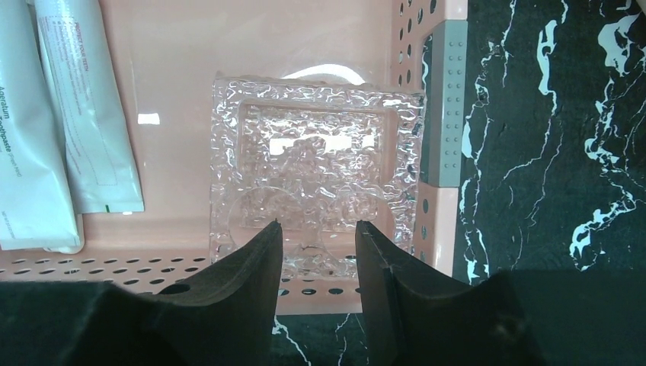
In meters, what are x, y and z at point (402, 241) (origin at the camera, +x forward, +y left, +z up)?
(0.181, -0.043, -0.030)

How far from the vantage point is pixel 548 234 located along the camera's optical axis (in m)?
0.26

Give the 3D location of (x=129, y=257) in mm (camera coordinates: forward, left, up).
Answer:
(227, 135, -49)

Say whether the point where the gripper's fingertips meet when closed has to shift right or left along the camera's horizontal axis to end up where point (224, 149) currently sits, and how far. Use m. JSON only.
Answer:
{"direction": "left", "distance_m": 0.039}

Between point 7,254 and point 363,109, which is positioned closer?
point 363,109

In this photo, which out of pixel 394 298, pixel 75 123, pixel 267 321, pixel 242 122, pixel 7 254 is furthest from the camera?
pixel 7 254

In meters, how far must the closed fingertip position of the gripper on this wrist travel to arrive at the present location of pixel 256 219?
0.03

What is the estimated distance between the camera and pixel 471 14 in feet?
0.77

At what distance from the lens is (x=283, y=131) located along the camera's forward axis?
0.16 metres

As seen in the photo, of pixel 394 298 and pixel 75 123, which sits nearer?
pixel 394 298

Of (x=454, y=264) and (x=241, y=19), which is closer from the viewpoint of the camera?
(x=241, y=19)

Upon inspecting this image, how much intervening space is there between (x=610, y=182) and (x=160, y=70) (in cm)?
34.8

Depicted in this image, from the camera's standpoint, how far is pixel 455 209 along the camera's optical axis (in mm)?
167

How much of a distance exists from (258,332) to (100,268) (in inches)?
6.75

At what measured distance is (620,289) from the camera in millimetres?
33

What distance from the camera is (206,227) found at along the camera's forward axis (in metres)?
0.24

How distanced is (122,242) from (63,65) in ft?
0.40

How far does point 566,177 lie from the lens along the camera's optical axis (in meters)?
0.26

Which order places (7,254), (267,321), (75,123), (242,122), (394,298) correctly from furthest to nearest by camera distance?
(7,254), (75,123), (242,122), (267,321), (394,298)

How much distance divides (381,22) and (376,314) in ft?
0.66

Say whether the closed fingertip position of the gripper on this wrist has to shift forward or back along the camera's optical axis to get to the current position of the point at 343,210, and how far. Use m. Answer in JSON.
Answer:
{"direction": "forward", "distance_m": 0.023}

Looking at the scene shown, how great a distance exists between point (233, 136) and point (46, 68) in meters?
0.14

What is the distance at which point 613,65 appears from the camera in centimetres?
24.5

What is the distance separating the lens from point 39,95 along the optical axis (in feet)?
0.65

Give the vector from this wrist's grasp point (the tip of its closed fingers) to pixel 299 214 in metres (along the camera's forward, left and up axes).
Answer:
(0.019, 0.004, 0.003)

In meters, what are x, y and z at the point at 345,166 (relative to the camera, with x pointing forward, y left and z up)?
(0.168, -0.011, 0.010)
